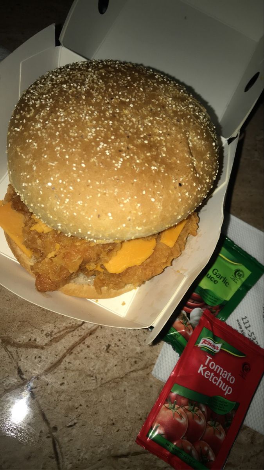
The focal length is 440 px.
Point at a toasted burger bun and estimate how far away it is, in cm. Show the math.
Position in the image: (106, 167)
Edge pixels: (63, 291), (142, 65)
Apparent size = sqrt((142 - 63)**2 + (291 - 65)**2) = 239 px
Real size ~ 11.5 cm
Distance from the camera = focal length * real size / apparent size = 440 * 11.5 / 239 = 21.2 cm
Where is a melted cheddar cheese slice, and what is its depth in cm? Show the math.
Position in the image: (130, 254)
Edge pixels: (106, 268), (155, 240)
Apparent size = sqrt((155 - 106)**2 + (268 - 240)**2) = 56 px
Real size ~ 3.1 cm
Distance from the camera = focal length * real size / apparent size = 440 * 3.1 / 56 = 24.4 cm
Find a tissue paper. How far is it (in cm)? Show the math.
Position in the image: (238, 317)
Edge pixels: (244, 423), (248, 225)
Apparent size = sqrt((248 - 244)**2 + (423 - 225)**2) = 198 px
Real size ~ 13.7 cm
Distance from the camera = focal length * real size / apparent size = 440 * 13.7 / 198 = 30.4 cm
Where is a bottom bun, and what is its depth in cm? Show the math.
Position in the image: (76, 283)
Edge pixels: (6, 241), (115, 296)
Apparent size = sqrt((115 - 6)**2 + (296 - 241)**2) = 122 px
Real size ~ 7.1 cm
Distance from the camera = focal length * real size / apparent size = 440 * 7.1 / 122 = 25.6 cm
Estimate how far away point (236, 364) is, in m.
0.283
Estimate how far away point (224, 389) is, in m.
0.275
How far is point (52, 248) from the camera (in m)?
0.236
